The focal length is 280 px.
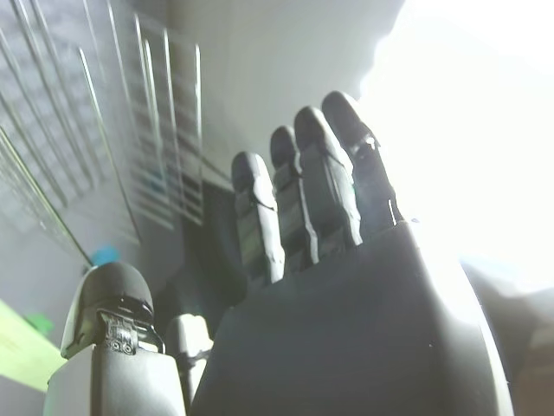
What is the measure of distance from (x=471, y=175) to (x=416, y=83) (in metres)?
0.176

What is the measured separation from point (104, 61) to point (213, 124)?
18.8 centimetres

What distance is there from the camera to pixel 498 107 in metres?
0.352

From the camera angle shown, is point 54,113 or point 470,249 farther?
point 470,249

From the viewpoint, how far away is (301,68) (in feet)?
1.207

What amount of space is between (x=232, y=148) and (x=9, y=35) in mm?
306

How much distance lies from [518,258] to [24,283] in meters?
0.800

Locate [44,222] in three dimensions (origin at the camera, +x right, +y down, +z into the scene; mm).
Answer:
(-301, 8, 335)

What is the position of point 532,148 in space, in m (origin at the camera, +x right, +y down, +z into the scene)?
(0.329, -0.092, 0.380)

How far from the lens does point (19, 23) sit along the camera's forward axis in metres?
0.212

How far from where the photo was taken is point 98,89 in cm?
30.4

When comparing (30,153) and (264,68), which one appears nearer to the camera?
(30,153)

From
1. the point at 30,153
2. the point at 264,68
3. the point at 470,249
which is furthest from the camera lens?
the point at 470,249

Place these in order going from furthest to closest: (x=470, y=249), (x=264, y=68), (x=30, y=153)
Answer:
(x=470, y=249)
(x=264, y=68)
(x=30, y=153)

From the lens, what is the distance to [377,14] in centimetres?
30.5

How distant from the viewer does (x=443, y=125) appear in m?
0.381

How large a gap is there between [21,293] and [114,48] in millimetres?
331

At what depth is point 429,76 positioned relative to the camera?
342 millimetres

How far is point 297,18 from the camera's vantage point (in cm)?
32.7

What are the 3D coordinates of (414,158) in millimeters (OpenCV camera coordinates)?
(183, -87, 424)

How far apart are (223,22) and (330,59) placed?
0.461 feet

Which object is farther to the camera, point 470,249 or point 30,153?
point 470,249

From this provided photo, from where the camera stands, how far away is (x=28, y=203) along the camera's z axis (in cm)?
30.4
